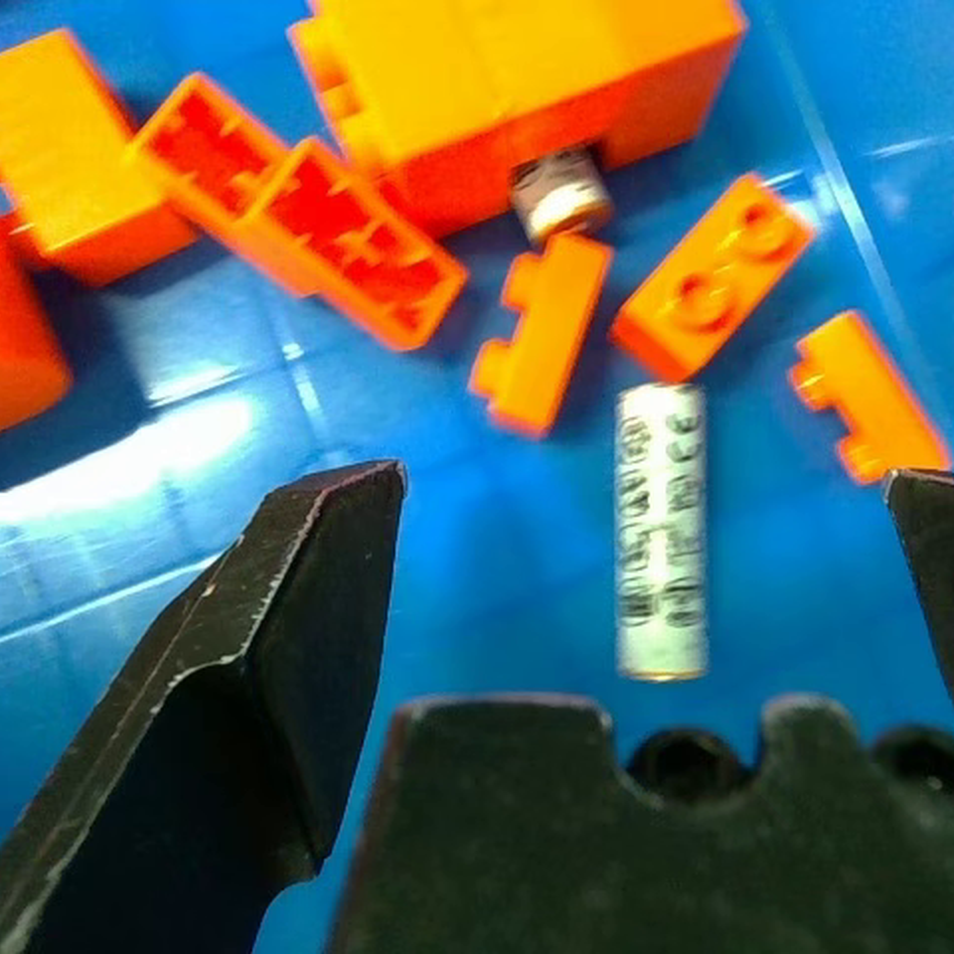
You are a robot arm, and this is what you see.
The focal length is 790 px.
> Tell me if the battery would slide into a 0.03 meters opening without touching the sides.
yes
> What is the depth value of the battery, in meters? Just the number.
0.127
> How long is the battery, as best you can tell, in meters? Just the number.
0.048
